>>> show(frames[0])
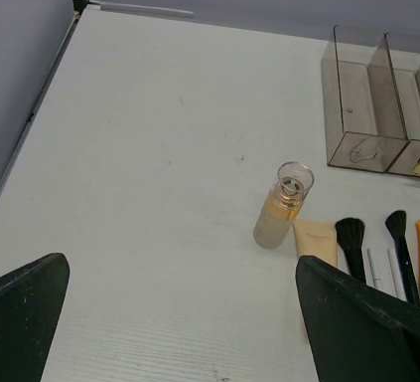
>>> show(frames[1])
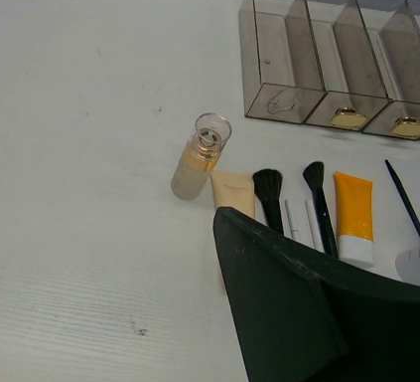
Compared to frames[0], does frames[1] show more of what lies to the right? Yes.
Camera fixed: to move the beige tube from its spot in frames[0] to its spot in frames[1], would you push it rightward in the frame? No.
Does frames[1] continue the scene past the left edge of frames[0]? No.
